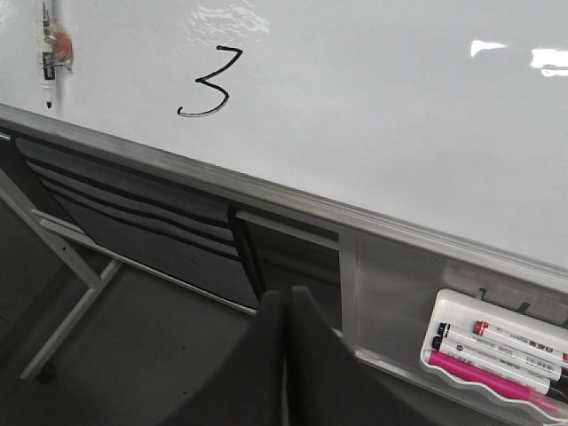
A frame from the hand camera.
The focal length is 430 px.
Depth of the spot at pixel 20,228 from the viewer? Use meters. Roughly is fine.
around 1.03 m
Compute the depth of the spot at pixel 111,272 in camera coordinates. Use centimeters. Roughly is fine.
around 128 cm
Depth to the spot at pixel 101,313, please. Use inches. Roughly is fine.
around 50 in
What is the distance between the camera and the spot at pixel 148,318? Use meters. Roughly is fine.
around 1.25 m
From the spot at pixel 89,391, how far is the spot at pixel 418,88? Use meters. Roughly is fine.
around 1.19 m
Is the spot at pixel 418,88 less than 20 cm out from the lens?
no
